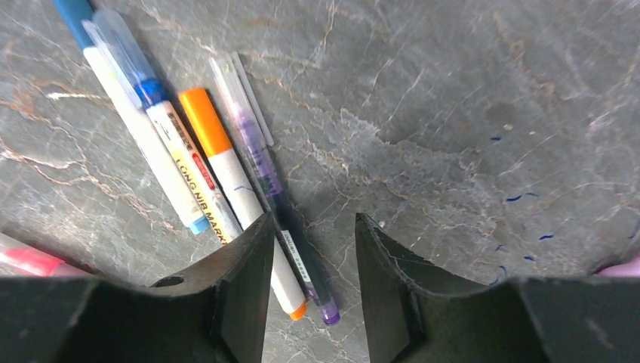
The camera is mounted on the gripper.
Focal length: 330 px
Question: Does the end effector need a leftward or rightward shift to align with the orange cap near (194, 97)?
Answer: Left, that's it.

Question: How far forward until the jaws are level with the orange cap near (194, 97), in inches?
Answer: Something like 1.5 inches.

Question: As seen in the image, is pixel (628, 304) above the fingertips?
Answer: No.

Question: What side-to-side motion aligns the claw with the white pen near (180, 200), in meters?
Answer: Best guess: 0.063 meters to the left.

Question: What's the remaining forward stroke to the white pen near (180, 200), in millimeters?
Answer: I'd say 9 millimeters.

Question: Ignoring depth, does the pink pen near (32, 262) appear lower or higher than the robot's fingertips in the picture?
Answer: The pink pen near (32, 262) is lower in the picture.

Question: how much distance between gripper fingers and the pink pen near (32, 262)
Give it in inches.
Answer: 5.8 inches from the fingertips.

